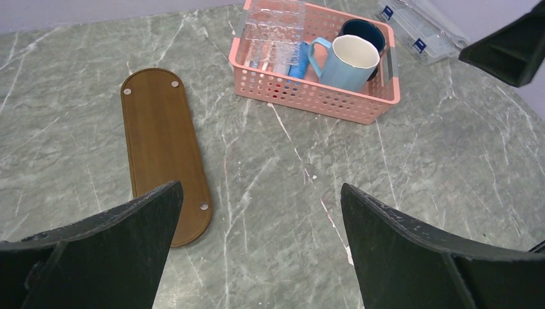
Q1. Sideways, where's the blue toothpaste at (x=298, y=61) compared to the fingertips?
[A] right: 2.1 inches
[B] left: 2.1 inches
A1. [A]

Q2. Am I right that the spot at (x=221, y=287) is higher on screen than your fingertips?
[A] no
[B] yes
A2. [A]

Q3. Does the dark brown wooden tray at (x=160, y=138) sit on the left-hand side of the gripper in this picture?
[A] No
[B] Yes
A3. [B]

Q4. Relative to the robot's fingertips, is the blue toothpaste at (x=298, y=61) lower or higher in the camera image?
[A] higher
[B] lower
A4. [A]

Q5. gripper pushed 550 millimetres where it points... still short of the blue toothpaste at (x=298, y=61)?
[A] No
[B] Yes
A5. [A]

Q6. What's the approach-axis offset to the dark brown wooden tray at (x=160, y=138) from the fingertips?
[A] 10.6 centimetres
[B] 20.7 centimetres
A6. [B]

